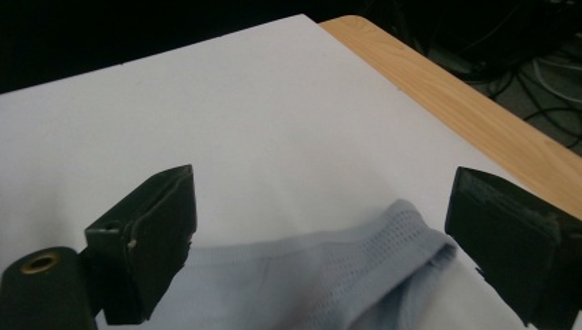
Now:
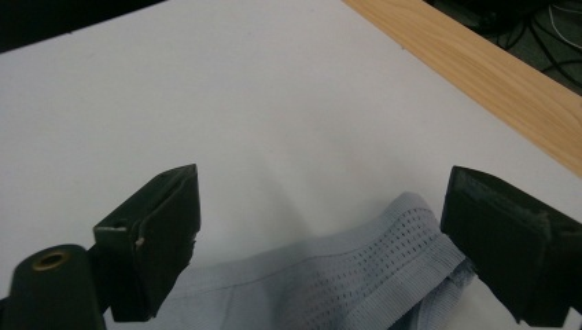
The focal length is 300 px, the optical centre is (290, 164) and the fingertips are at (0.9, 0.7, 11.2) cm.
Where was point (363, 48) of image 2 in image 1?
[365, 88]
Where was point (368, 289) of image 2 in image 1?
[365, 271]
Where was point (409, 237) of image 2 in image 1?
[402, 230]
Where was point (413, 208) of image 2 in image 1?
[406, 210]
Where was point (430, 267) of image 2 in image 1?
[417, 251]
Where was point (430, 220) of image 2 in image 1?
[418, 219]
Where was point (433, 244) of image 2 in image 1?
[420, 235]
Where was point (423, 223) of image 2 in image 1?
[413, 221]
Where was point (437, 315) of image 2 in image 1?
[422, 291]
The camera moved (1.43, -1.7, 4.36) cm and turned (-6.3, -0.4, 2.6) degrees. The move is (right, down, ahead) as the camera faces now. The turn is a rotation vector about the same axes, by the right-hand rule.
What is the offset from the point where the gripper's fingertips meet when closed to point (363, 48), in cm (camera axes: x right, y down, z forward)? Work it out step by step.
Match in image 1: (365, 88)
Lens distortion: small
With the camera's turn undone = (365, 88) rotated by (6.3, 0.4, -2.6) degrees = (366, 48)
Parallax in x = 366 - 363 = 3 px, too small to triangulate
Estimated depth: about 26.1 cm
Right of the camera = (x - centre x) * depth / focal length = (363 - 290) * 26.1 / 300 = 6.4 cm
Down from the camera = (y - centre y) * depth / focal length = (48 - 164) * 26.1 / 300 = -10.1 cm
From the fingertips = (right, down, depth) - fingertips = (6.4, -10.1, 26.1) - (0.9, 0.7, 11.2) = (5.5, -10.8, 14.9) cm
Between the fingers? no
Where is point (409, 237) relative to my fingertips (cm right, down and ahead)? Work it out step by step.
Match in image 1: (402, 230)
Lens distortion: small
With the camera's turn undone = (402, 230) rotated by (6.3, 0.4, -2.6) degrees = (405, 191)
Parallax in y = 191 - 237 = -46 px
Pixels from centre = 191 - 164 = 27 px
Depth = (focal length * move down - pixels from centre * move ahead) / parallax = (300 * (-1.7) - 27 * 4.36) / (-46) = (-510 - 117.72) / (-46) = -627.72 / (-46) = 13.6 cm
Right of the camera = (x - centre x) * depth / focal length = (409 - 290) * 13.6 / 300 = 5.4 cm
Down from the camera = (y - centre y) * depth / focal length = (237 - 164) * 13.6 / 300 = 3.3 cm
From the fingertips = (right, down, depth) - fingertips = (5.4, 3.3, 13.6) - (0.9, 0.7, 11.2) = (4.5, 2.6, 2.4) cm
Between the fingers? no
